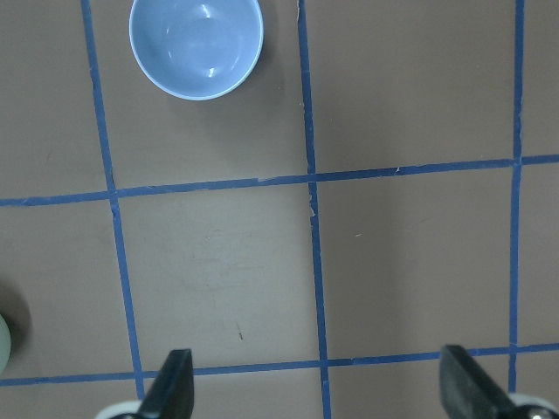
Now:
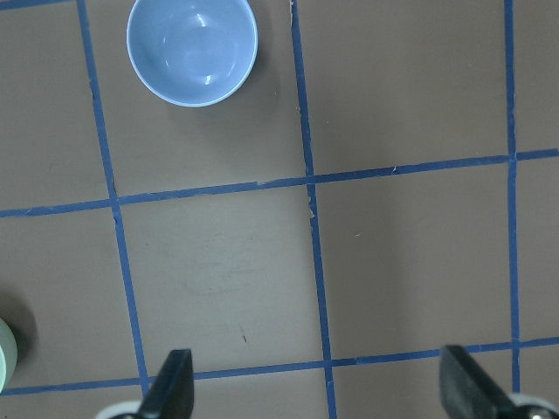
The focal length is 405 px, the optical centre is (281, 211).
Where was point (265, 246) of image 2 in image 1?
[265, 244]
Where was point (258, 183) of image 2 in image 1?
[259, 180]
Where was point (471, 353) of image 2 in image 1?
[470, 354]
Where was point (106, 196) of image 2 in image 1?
[105, 188]
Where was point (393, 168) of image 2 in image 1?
[396, 169]
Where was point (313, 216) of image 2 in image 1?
[313, 214]
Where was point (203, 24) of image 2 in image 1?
[208, 16]
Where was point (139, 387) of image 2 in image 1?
[133, 381]
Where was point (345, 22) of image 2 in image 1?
[353, 18]
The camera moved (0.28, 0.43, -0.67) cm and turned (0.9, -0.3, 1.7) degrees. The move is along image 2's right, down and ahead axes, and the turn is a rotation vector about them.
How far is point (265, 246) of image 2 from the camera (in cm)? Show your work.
Same point in image 1: (265, 244)
Lens distortion: small
Corrected for the turn = (265, 244) rotated by (-0.9, 0.3, -1.7) degrees = (268, 251)
Disparity in y = 251 - 246 = 5 px, too small to triangulate
Estimated depth: about 50.3 cm
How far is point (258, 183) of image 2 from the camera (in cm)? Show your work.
Same point in image 1: (259, 180)
Lens distortion: small
Corrected for the turn = (259, 180) rotated by (-0.9, 0.3, -1.7) degrees = (260, 187)
Disparity in y = 187 - 183 = 4 px, too small to triangulate
Estimated depth: about 49.2 cm
